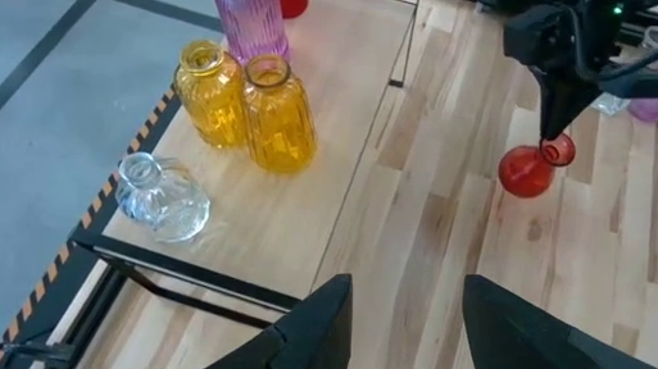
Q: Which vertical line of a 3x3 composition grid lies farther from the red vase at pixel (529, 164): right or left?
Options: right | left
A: left
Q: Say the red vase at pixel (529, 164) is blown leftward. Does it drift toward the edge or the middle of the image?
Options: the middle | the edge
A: the middle
